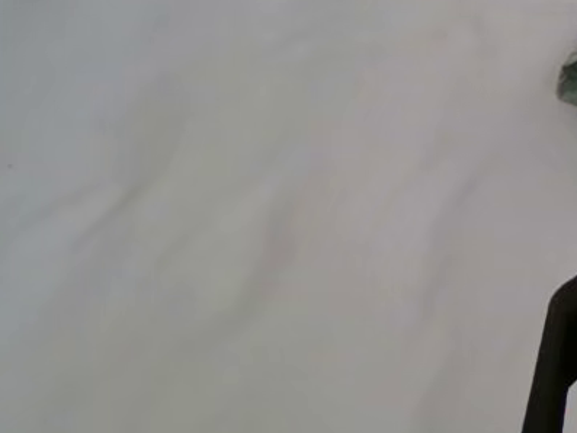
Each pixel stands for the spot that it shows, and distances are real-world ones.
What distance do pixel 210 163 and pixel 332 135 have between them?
45 millimetres

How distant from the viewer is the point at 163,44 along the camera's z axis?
0.406 m

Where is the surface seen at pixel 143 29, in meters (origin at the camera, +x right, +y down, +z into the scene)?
(-0.053, -0.073, 0.414)

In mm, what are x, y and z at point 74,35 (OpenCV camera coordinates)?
(-80, -71, 424)

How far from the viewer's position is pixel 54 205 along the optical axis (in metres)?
0.374

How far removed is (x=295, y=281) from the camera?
0.322 m

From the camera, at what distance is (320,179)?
34.4 centimetres

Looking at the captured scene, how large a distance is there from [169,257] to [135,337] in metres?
0.031

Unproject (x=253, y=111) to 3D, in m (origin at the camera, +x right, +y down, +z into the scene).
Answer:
(-0.010, -0.038, 0.372)

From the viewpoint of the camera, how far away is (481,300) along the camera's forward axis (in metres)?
0.294

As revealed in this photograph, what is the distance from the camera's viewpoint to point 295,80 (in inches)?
14.77

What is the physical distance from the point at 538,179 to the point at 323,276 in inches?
3.12

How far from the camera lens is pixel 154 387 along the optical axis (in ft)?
1.033

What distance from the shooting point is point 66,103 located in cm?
40.3

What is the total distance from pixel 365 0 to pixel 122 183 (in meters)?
0.117

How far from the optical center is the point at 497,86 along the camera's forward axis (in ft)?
1.133
